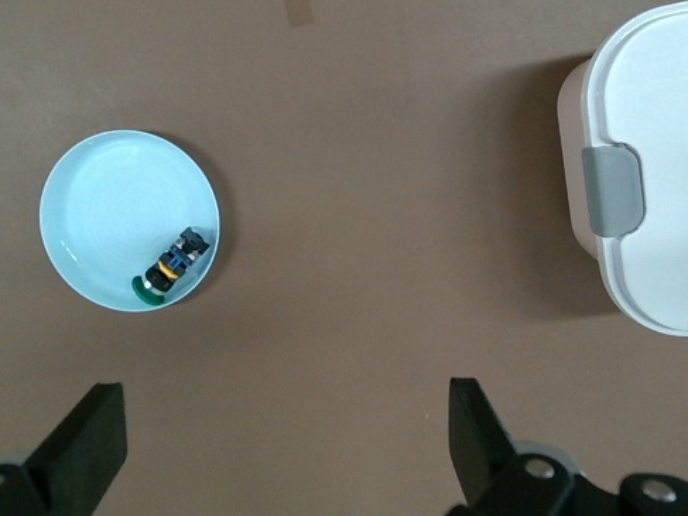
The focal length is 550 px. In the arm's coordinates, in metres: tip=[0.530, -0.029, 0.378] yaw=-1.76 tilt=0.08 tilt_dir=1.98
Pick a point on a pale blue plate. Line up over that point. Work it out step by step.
Pale blue plate: at (125, 191)
Where the gripper would land: (341, 193)
Offset right in the picture ~ -0.221 m
Offset up in the picture ~ 0.005 m
Picture right, in the arm's axes = (cos(yaw), sin(yaw)) = (cos(-1.76), sin(-1.76)) = (-0.188, -0.982)
Picture up, in the arm's axes = (-sin(yaw), cos(yaw)) = (0.982, -0.188)
Move = offset right * picture right + offset up * picture up = -0.221 * (-0.188, -0.982) + 0.005 * (0.982, -0.188) = (0.046, 0.216) m
Target = tip + move = (0.530, -0.029) + (0.046, 0.216) = (0.576, 0.187) m
Length of the move = sqrt(0.046**2 + 0.216**2) = 0.221 m
Lined up before the move (within 0.02 m)? 0.221 >= 0.02, so no
